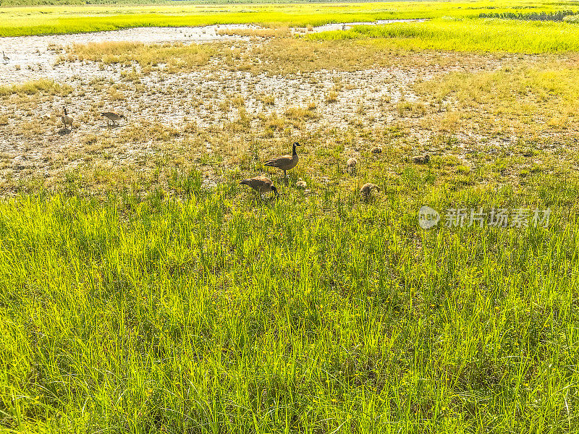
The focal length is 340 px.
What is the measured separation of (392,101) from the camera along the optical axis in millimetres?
15875

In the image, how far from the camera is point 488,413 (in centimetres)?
319

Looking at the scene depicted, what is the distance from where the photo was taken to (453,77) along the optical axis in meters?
18.8

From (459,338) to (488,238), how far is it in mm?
2984

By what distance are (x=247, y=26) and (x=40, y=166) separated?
4406cm

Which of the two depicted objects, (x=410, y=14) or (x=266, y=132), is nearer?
(x=266, y=132)

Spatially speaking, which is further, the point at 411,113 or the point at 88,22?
the point at 88,22

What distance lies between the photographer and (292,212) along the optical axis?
724cm

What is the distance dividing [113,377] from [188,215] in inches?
146

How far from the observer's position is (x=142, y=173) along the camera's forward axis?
9.61m

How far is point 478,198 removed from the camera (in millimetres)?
7637

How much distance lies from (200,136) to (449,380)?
435 inches

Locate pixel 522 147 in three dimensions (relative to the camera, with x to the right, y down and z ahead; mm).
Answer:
(7169, -2129, 10570)

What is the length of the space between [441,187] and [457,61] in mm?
19586

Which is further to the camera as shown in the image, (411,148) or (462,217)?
(411,148)

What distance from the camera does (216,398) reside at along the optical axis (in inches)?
133

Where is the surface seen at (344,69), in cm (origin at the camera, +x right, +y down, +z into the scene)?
(348, -939, 2188)

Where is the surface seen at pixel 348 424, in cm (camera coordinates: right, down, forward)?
(52, 182, 301)

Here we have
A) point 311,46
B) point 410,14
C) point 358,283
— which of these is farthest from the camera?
point 410,14

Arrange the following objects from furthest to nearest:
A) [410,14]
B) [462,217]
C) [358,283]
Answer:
[410,14] > [462,217] > [358,283]

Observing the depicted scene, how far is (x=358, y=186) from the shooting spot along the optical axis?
8.59m

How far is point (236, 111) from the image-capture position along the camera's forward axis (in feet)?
49.0

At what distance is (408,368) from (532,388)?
1191mm
